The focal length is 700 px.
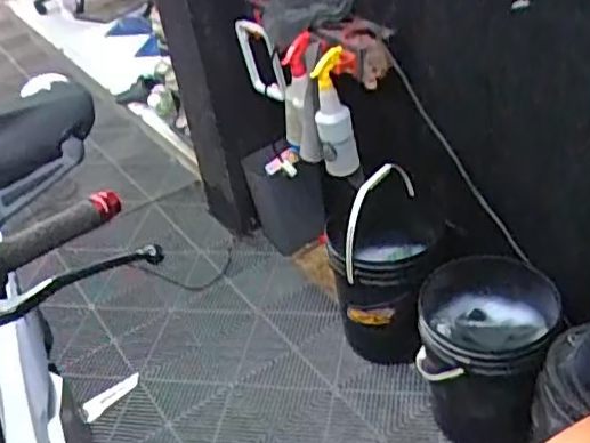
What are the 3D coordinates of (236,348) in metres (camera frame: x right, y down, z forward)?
(-0.157, 0.343, 1.888)

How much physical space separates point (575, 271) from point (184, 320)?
112.8cm

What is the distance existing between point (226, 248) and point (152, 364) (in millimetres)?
501

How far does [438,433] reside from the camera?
5.324ft

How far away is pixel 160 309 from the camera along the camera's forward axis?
2096mm

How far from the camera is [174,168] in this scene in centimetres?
259.5

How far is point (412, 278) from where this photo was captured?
162.8 cm

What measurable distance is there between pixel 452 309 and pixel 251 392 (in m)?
0.565

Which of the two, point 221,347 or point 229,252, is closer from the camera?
point 221,347

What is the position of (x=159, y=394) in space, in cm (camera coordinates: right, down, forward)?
(-35.2, 44.8, 182.5)

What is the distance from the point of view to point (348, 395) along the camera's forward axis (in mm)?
1726

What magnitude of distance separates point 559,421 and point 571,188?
1.321 ft

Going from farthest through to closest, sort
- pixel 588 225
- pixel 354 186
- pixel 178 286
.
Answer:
pixel 178 286 > pixel 354 186 > pixel 588 225

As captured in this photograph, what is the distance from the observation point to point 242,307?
78.42 inches

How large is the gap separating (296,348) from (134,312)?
2.029 ft

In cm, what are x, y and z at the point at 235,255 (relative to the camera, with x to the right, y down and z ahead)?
(-18.9, 10.7, 223.6)

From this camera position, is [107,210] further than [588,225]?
No

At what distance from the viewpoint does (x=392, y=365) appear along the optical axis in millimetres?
1748

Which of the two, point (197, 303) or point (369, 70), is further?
point (197, 303)

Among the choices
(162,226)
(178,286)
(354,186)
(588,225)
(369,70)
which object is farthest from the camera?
(162,226)

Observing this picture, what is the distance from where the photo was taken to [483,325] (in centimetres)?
153.5

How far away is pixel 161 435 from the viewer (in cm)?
173.3

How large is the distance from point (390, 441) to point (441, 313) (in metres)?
0.339
